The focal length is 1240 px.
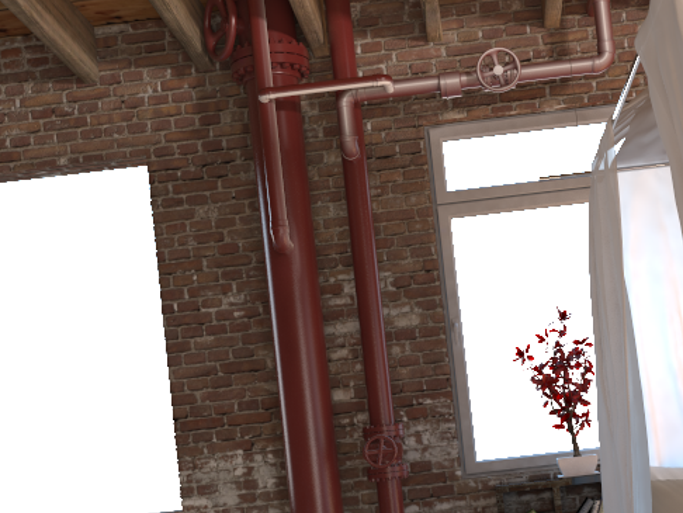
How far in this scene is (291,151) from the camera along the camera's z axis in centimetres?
611

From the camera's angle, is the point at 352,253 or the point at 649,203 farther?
the point at 352,253

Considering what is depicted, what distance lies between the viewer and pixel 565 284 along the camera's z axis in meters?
6.24

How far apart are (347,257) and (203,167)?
0.87 meters

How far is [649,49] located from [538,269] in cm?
316

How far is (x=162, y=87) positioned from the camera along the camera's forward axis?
6.54 metres

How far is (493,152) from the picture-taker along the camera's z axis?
6376 millimetres

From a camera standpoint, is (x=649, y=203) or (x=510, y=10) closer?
(x=649, y=203)

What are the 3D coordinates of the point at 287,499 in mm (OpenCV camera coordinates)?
(-269, 1216, 6173)

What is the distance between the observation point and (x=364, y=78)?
5834mm

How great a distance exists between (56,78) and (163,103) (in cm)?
57

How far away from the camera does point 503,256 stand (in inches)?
248

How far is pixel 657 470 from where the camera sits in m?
4.72

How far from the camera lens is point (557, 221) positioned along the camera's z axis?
20.6 ft

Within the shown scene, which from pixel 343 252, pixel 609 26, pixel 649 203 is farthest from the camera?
pixel 343 252

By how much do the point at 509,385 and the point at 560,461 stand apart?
0.57 m

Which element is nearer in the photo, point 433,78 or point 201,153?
point 433,78

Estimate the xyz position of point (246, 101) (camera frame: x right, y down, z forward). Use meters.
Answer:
(-0.47, -0.77, 6.48)

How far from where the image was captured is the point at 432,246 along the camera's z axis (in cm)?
626

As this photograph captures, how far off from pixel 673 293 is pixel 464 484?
1.73m

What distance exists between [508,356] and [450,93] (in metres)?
1.34

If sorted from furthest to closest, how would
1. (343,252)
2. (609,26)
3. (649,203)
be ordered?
(343,252)
(609,26)
(649,203)

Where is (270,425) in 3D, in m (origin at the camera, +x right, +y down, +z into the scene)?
(-0.35, 0.85, 6.24)
